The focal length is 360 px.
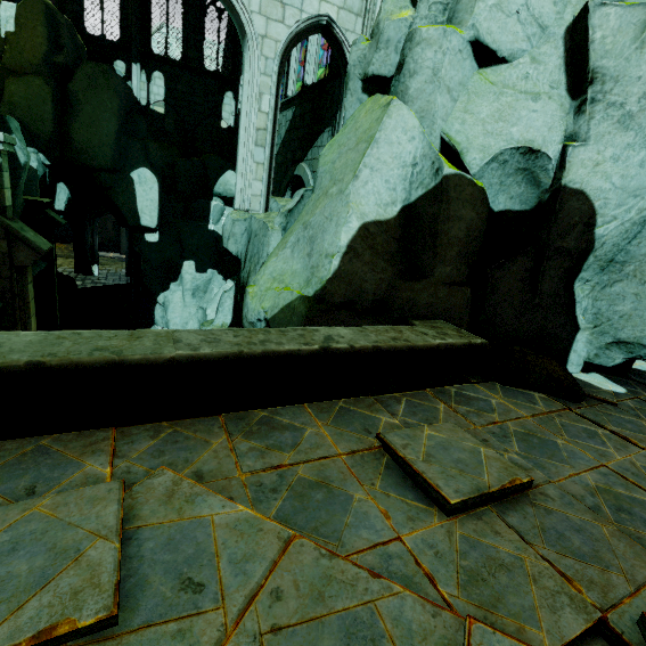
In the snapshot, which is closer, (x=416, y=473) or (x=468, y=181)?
(x=416, y=473)

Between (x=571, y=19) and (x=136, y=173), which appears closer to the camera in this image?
(x=571, y=19)

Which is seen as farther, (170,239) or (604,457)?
(170,239)

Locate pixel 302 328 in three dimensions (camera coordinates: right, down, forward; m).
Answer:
(-0.25, 0.06, 4.55)

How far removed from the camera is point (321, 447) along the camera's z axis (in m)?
3.51

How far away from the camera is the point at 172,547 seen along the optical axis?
2.30m

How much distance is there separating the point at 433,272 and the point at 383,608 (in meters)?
4.68

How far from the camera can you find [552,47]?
17.8 feet

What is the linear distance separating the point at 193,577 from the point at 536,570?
229 centimetres

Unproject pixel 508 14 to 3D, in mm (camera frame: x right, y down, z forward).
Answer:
(2798, -4643, 5314)

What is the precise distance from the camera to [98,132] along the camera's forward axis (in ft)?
60.4

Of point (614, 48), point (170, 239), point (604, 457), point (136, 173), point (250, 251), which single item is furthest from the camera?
point (170, 239)

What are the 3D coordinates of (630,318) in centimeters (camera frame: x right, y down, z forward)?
(504, -8, 582)

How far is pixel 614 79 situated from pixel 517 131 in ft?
4.19

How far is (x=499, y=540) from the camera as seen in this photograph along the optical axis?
9.01 feet

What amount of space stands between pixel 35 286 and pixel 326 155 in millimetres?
11410

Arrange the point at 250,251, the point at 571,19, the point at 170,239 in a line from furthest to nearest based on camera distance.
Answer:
1. the point at 170,239
2. the point at 250,251
3. the point at 571,19

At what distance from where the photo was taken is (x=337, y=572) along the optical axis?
2.30 meters

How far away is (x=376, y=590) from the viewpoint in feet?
7.28

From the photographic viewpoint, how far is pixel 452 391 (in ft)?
16.7

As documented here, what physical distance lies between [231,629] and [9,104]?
75.9 ft

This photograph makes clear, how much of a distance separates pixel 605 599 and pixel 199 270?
21.9 meters

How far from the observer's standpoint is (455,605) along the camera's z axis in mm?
2237
